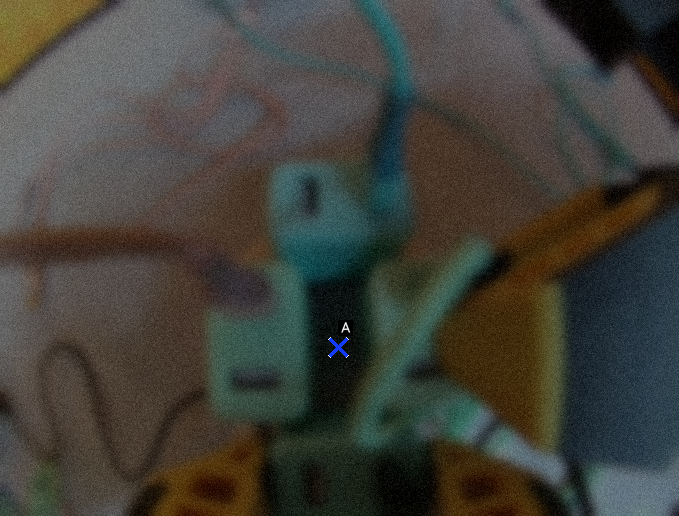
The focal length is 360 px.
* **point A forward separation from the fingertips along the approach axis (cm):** 2.8
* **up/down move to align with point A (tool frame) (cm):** up 1.4
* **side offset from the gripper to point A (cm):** left 0.4
